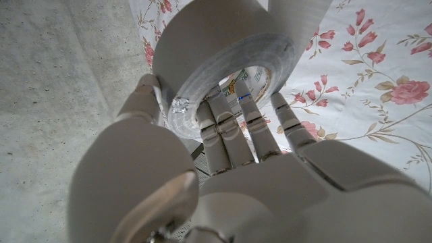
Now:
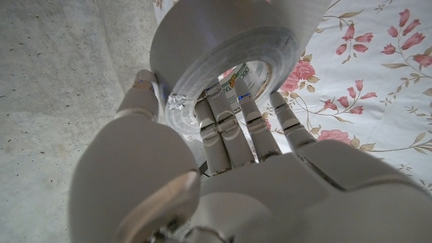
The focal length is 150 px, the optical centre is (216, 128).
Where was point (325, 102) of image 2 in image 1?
[295, 96]
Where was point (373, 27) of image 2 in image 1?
[335, 25]
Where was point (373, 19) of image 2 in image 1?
[334, 17]
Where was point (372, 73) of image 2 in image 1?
[335, 69]
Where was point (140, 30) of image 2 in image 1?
[113, 18]
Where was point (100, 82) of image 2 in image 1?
[72, 75]
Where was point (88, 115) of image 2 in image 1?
[61, 111]
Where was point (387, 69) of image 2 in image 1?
[346, 65]
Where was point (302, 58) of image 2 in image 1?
hidden
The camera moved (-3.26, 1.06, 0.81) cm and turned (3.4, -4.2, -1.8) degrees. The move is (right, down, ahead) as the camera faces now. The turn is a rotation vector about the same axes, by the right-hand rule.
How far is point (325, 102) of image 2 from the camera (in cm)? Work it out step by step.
Same point in image 1: (295, 96)
Lens distortion: small
Without the rotation = (295, 96) rotated by (-3.4, 4.2, 1.8) degrees = (310, 107)
Disparity in x = 310 - 325 = -15 px
Pixels from centre = 310 - 216 = 94 px
Depth = (focal length · move right - pixels from centre · move ahead) / disparity = (150 · (-3.26) - 94 · 0.81) / (-15) = (-489 - 76.14) / (-15) = -565.14 / (-15) = 37.7 cm
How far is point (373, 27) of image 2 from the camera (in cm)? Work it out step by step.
Same point in image 1: (335, 25)
Lens distortion: small, but non-square pixels can throw off triangulation
Estimated depth ≈ 28.0 cm
